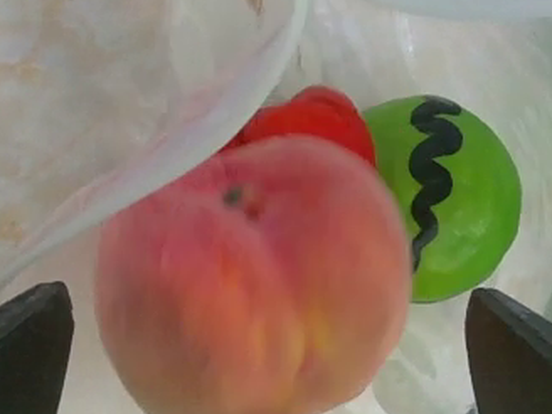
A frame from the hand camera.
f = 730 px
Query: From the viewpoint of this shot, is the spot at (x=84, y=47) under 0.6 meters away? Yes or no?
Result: Yes.
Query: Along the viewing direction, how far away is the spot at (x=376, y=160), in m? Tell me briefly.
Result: Along the camera's viewing axis, the spot at (x=376, y=160) is 0.26 meters out.
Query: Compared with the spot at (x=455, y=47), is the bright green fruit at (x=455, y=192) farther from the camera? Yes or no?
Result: No.
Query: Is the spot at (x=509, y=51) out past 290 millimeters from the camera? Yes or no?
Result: Yes.
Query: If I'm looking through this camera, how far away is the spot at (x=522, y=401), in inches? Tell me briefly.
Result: Along the camera's viewing axis, the spot at (x=522, y=401) is 5 inches out.
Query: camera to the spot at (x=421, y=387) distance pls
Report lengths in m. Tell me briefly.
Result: In this image, the depth of the spot at (x=421, y=387) is roughly 0.34 meters.
